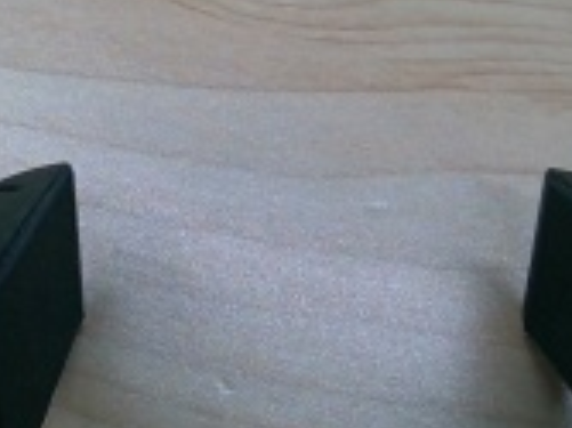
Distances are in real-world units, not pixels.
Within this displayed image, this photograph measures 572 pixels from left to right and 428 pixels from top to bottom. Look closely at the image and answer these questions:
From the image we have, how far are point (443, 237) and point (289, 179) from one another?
0.081 feet

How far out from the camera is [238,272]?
0.109m

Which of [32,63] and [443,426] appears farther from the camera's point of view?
[32,63]

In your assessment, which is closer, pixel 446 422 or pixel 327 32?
pixel 446 422

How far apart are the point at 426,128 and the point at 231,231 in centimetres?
3.6

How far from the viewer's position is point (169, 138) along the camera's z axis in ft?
0.386

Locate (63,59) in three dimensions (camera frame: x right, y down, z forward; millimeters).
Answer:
(-38, -26, 123)

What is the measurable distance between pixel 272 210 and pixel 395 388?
0.031 meters

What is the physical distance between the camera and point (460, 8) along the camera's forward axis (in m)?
0.133

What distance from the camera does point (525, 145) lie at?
12.1 cm

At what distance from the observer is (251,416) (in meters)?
0.101

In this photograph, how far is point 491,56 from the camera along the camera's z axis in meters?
0.128

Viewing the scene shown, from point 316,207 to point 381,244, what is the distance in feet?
0.037

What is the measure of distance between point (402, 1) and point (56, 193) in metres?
0.076

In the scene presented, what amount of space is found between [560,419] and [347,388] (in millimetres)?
29

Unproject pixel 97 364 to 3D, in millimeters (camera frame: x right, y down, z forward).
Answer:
(-26, 21, 102)

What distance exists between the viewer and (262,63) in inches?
4.93

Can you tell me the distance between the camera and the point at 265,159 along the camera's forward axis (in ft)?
0.384

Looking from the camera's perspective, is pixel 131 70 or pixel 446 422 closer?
pixel 446 422

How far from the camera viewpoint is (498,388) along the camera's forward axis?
0.342 ft

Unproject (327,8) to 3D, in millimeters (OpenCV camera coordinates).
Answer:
(7, -36, 131)
